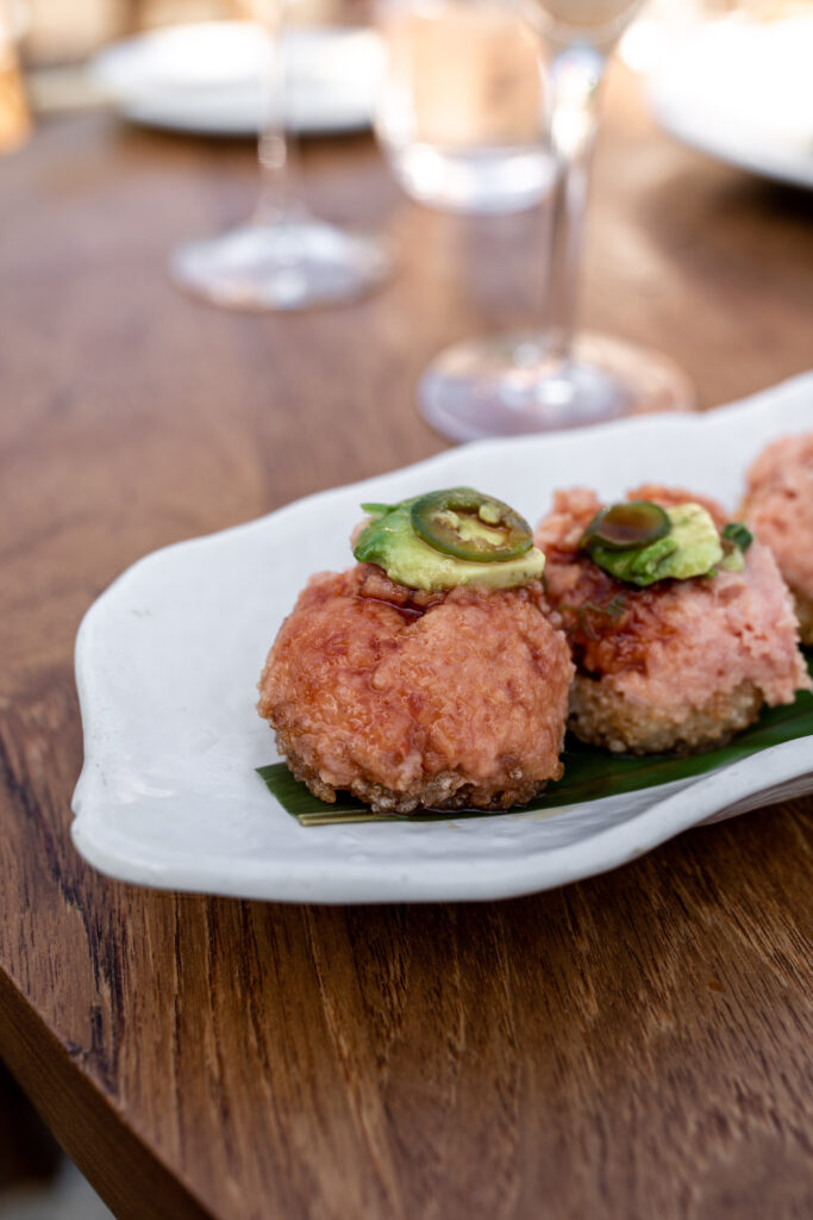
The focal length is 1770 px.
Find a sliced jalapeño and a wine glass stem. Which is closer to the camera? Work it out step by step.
Sliced jalapeño: pixel (470, 526), depth ≈ 31.4 cm
Wine glass stem: pixel (568, 185), depth ≈ 43.9 cm
Depths: 31.4 < 43.9
Closer to the camera: sliced jalapeño
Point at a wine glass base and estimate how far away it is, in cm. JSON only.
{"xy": [545, 387], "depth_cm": 45.3}
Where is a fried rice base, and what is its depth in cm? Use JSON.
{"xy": [418, 797], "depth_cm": 29.7}
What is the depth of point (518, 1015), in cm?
28.4
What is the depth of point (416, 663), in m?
0.299
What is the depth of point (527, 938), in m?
0.296
